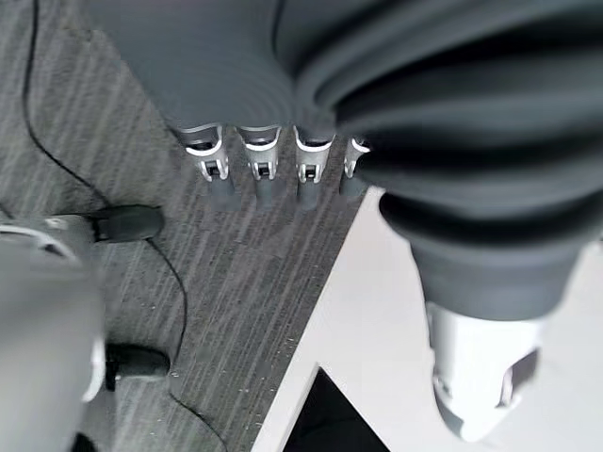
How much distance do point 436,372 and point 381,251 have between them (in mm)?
586

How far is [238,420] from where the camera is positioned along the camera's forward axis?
0.813m

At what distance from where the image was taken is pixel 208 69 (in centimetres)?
7.0

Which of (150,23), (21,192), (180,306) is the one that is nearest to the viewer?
(150,23)

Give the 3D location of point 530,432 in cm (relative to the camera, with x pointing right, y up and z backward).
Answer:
(26.9, -23.0, -35.3)

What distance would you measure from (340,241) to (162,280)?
425 mm

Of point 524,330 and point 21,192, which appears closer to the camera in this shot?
point 524,330

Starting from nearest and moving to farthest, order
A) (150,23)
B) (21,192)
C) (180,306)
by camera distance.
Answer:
(150,23) < (21,192) < (180,306)

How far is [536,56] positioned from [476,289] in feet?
0.166

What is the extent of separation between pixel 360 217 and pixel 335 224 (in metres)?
0.078

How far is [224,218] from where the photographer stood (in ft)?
2.108

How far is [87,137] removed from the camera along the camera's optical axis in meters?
0.520

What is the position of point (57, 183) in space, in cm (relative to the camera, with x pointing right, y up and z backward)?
(-44.3, 10.5, -52.4)

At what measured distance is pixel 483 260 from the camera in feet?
0.222

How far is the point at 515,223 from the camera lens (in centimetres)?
6.3

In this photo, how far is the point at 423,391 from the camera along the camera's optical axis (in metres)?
0.487

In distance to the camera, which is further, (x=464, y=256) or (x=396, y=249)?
(x=396, y=249)

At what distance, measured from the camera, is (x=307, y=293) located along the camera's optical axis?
77.2 centimetres

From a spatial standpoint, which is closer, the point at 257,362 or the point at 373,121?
the point at 373,121

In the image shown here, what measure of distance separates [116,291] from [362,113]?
0.692 m

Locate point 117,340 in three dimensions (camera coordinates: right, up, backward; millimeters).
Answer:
(-410, -212, -638)

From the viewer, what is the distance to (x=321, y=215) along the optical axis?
722mm
